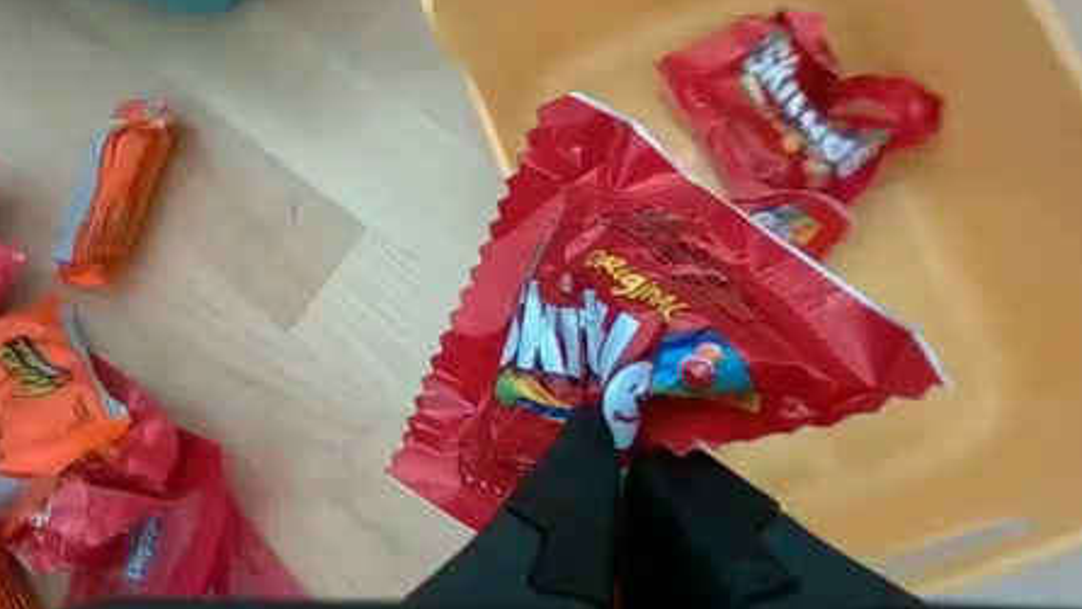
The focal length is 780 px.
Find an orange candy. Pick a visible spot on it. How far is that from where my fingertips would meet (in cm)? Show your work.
Where the fingertips would meet: at (616, 432), depth ≈ 10.9 cm
Orange candy: at (112, 197), depth ≈ 28.2 cm
Ahead = object depth - fingertip depth = 28.2 - 10.9 = 17.3 cm
Right of the fingertips ≈ -16.6 cm
Down from the fingertips ≈ -5.6 cm
Distance = √(ahead² + right² + down²) = √(17.3² + (-16.6)² + (-5.6)²) = 24.6 cm
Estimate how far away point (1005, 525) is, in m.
0.18
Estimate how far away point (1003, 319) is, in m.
0.24
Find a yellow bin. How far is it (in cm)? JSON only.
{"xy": [1017, 246], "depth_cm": 22.2}
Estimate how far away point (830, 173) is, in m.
0.24
